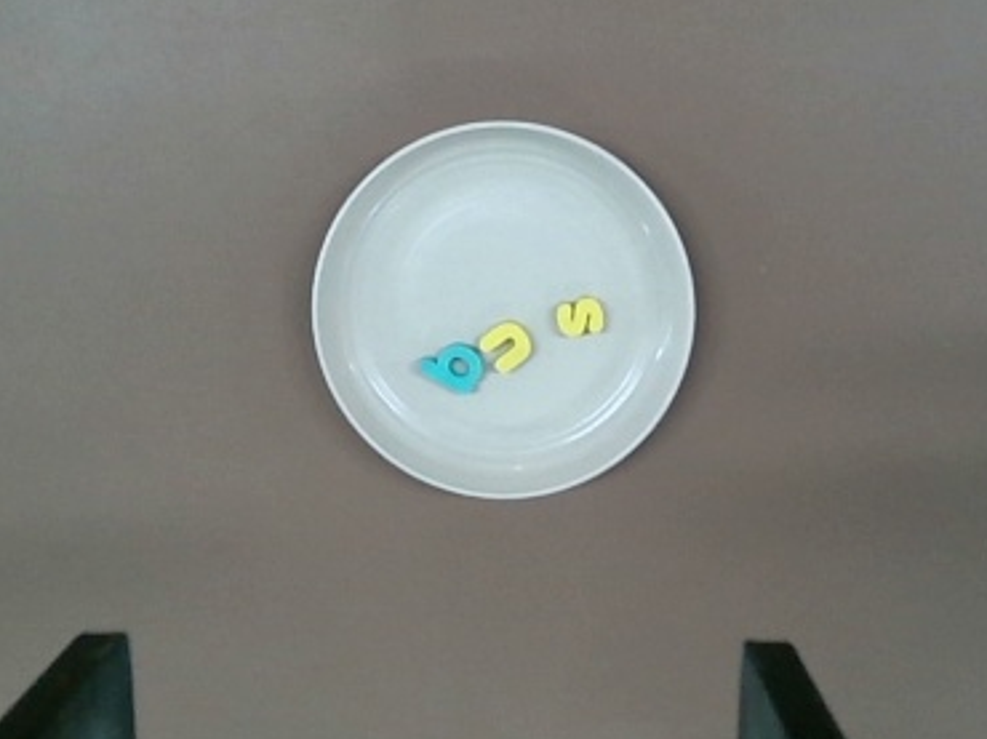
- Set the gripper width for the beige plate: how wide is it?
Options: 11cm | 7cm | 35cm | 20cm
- 20cm
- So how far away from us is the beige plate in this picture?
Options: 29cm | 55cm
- 55cm
